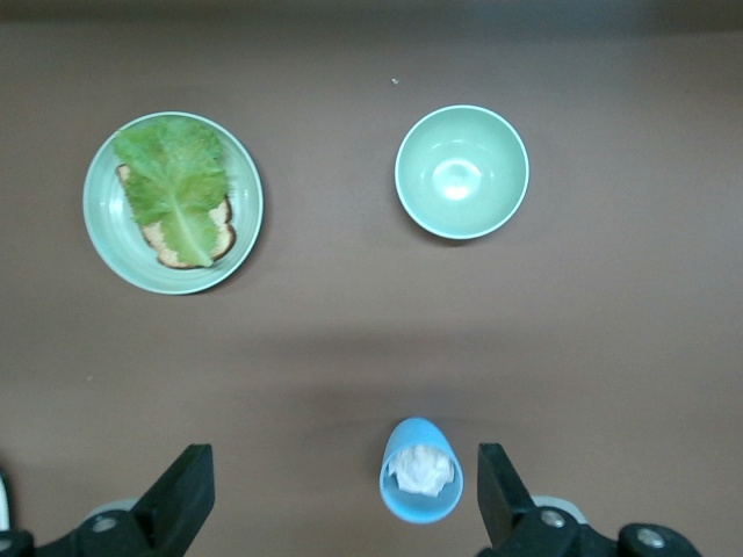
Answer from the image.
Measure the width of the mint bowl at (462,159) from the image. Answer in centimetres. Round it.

Somewhere near 14 centimetres.

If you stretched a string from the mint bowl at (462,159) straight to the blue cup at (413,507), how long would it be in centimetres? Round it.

About 37 centimetres, straight-line.

